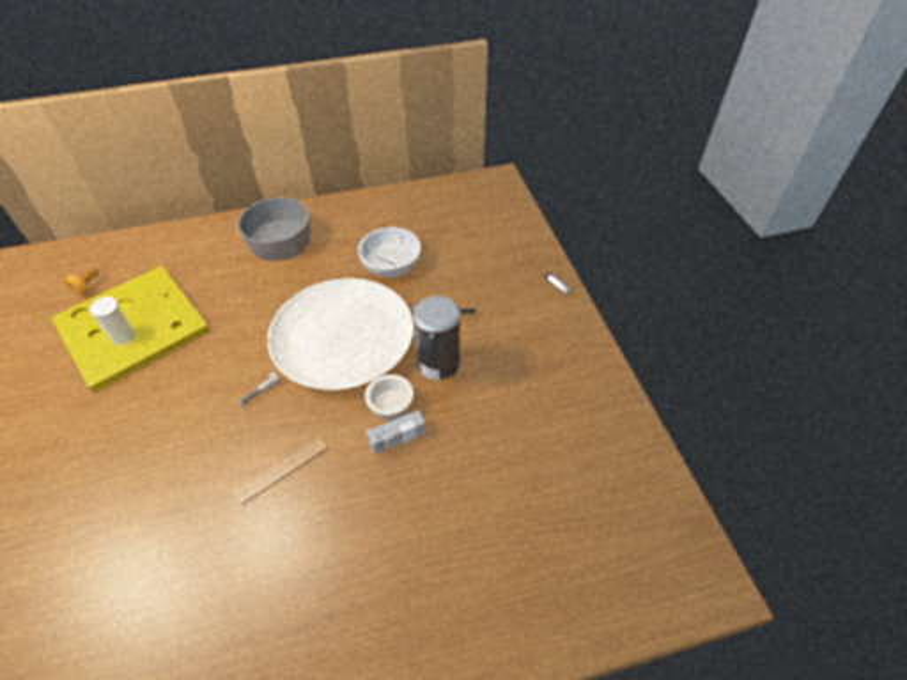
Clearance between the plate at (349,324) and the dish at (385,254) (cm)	3 cm
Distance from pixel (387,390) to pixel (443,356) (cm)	10 cm
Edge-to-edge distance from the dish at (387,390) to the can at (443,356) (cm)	4 cm
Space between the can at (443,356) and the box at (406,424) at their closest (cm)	7 cm
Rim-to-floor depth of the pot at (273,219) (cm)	5 cm
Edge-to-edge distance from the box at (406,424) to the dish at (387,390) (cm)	1 cm
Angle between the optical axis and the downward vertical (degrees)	39 degrees
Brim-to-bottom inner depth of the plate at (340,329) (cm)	2 cm
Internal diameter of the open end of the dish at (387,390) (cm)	6 cm
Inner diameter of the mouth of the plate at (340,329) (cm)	22 cm
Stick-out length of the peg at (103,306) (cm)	7 cm
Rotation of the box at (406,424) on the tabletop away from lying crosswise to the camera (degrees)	26 degrees
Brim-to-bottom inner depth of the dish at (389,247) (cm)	3 cm
